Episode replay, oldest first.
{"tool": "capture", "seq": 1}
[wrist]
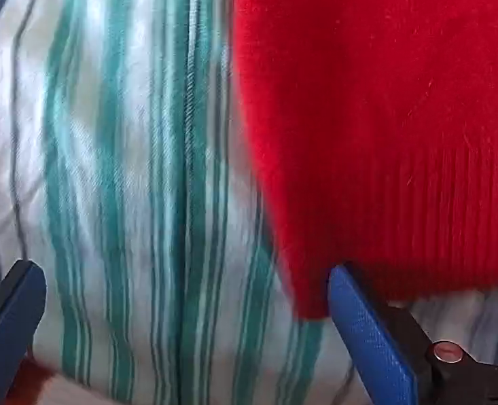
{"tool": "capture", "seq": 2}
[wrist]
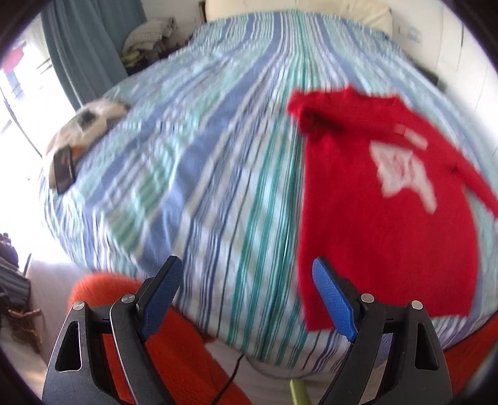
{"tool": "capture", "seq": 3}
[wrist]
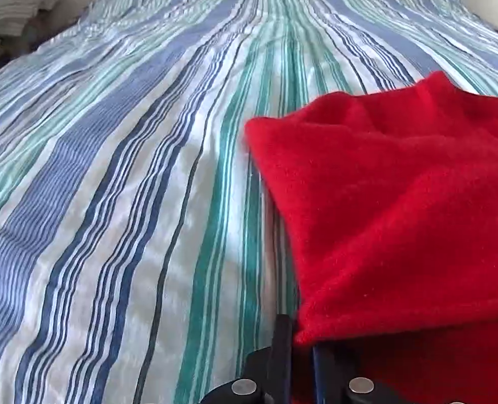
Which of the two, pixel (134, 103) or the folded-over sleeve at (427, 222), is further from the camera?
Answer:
Pixel (134, 103).
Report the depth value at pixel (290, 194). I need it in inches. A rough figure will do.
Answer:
About 5 inches.
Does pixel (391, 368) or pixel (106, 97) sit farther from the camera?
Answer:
Pixel (106, 97).
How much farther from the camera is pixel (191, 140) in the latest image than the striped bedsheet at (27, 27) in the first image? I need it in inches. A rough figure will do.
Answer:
3 inches.
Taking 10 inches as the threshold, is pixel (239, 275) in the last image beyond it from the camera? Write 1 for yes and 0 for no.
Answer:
0
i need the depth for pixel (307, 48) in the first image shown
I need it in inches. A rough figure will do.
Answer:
About 5 inches.
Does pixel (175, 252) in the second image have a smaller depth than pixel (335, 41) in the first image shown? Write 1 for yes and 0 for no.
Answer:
0
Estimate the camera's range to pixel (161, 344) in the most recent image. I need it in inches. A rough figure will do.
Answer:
About 4 inches.
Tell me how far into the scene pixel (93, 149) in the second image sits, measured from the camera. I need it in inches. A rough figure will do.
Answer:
About 17 inches.
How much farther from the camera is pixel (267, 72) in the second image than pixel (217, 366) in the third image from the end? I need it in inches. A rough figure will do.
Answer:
14 inches.
